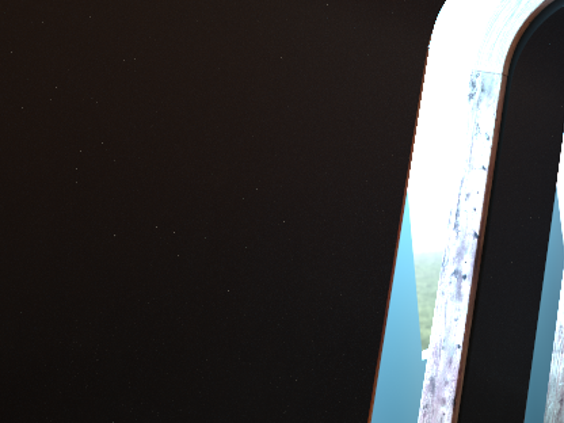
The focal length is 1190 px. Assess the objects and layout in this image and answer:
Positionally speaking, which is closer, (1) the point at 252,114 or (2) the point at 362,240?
(1) the point at 252,114

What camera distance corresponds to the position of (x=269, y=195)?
3931mm

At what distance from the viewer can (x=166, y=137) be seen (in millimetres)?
3284

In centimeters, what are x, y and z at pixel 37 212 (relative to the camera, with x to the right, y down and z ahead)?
(-55, -1, 285)

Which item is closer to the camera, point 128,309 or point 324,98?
point 128,309

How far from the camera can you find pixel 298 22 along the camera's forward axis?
388cm

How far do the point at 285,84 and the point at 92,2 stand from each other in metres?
1.13

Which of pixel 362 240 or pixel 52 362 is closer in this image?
pixel 52 362

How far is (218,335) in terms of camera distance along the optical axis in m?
3.80

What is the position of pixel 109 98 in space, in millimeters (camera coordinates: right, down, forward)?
(-425, -278, 3004)

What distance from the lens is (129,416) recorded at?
3424 millimetres

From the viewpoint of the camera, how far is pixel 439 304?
648 cm

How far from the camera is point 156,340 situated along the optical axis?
347 centimetres

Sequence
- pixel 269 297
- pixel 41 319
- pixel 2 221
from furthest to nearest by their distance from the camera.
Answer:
pixel 269 297, pixel 41 319, pixel 2 221

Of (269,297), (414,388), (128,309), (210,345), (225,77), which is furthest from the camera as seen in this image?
(414,388)

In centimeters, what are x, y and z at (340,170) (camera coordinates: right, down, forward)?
(21, -15, 443)

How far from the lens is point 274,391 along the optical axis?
4.26m

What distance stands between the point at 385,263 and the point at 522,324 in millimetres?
2732

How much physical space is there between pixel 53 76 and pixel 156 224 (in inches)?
26.4

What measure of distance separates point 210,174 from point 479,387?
363 centimetres

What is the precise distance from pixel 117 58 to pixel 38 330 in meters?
0.65

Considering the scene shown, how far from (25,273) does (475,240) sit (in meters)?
3.87

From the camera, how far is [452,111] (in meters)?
9.94
